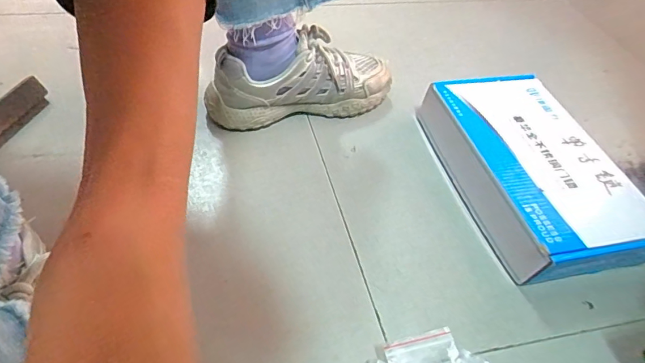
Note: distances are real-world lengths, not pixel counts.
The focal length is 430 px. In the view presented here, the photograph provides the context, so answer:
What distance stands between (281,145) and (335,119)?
8.7 centimetres

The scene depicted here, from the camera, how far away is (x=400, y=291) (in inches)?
16.52

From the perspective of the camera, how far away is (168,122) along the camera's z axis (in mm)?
154

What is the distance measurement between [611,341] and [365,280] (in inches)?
8.91

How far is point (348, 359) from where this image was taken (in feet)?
1.211

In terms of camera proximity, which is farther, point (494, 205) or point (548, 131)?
point (548, 131)

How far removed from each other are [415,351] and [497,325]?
0.099 metres

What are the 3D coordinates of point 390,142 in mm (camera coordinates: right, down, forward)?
(84, -49, 550)

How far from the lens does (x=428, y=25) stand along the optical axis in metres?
0.767

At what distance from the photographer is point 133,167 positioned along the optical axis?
0.143 metres

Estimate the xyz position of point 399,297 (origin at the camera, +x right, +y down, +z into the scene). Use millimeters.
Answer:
(71, 109, 415)

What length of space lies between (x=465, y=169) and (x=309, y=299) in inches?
8.98

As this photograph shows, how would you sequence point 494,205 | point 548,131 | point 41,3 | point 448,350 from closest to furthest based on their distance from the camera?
point 448,350 < point 494,205 < point 548,131 < point 41,3

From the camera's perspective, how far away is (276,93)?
0.493m

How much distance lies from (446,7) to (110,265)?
80.1 cm

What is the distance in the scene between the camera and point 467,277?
0.445 meters

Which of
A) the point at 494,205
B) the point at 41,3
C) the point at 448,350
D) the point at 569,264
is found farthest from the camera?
the point at 41,3

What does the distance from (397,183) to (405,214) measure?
4.5 cm

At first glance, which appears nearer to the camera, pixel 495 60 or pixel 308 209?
pixel 308 209

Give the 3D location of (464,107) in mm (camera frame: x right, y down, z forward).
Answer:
(162, -86, 506)

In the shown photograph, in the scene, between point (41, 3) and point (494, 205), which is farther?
point (41, 3)

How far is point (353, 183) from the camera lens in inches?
19.60

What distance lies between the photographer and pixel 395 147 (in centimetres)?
54.5
